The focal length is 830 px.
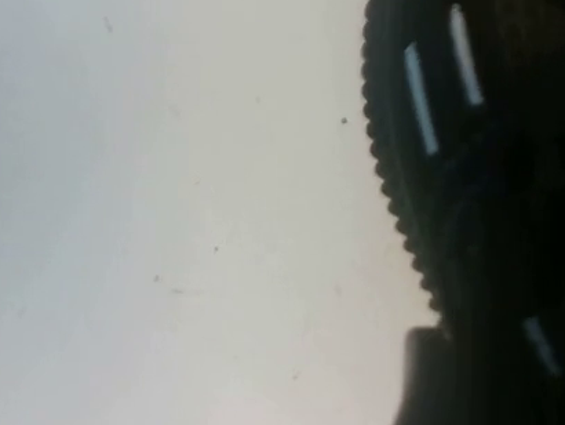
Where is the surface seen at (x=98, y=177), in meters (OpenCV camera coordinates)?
(-0.091, -0.017, 0.412)

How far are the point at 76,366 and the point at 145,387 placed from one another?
3.2 cm

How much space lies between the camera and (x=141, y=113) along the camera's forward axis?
0.43 m

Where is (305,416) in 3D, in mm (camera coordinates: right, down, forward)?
(11, 94, 381)

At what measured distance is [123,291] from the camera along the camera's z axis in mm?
393

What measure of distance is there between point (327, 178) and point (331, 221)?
0.077ft

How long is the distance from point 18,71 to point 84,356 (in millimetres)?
152

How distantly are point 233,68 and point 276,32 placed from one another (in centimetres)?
3.3

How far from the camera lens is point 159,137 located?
42.4 cm

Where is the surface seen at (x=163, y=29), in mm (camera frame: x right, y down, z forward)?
(-63, -97, 446)

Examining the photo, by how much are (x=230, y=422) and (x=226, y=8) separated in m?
0.22

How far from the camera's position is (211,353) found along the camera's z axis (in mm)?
387

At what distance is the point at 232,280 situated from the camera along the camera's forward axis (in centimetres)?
40.1

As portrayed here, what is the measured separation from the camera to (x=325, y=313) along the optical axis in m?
0.40

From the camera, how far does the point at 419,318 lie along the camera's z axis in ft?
1.33

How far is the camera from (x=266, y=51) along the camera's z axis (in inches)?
17.70

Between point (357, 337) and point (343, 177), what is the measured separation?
84mm

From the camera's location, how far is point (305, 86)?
0.45 m
